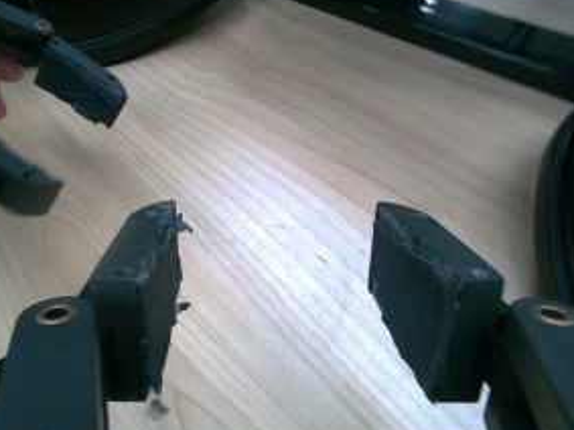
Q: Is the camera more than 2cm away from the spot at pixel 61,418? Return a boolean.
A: true
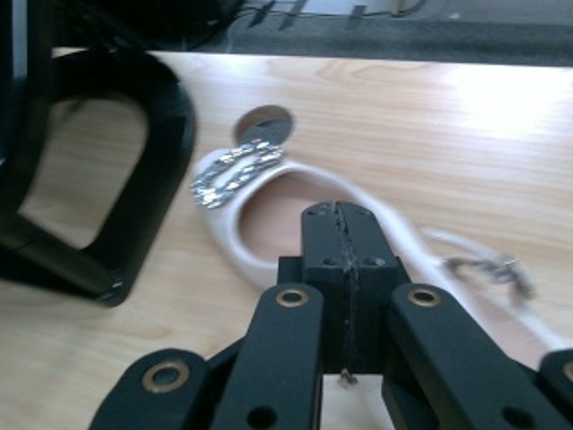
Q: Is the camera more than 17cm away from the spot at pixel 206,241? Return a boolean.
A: true
